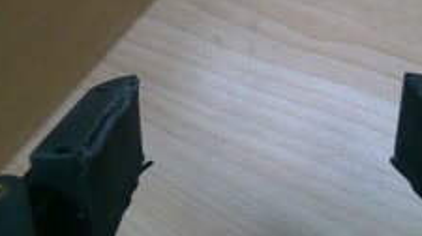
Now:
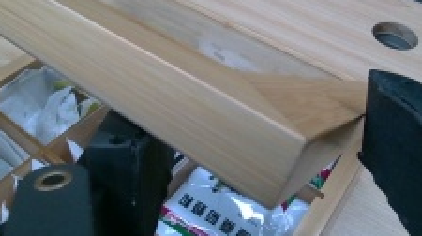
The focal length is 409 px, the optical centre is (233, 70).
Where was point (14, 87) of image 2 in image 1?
out of view
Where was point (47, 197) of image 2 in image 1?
on the gripper
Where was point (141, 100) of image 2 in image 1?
moved
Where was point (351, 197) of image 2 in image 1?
out of view
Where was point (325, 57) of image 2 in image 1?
out of view
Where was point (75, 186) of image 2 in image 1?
on the gripper
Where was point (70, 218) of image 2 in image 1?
on the gripper
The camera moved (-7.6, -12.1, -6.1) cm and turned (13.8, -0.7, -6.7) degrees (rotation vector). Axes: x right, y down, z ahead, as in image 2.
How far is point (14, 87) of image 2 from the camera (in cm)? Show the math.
In image 1: out of view, so can't triangulate
Estimated depth ≈ 27.1 cm
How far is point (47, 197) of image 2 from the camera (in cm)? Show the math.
In image 1: it moves with the camera, so can't triangulate
Estimated depth ≈ 6.1 cm
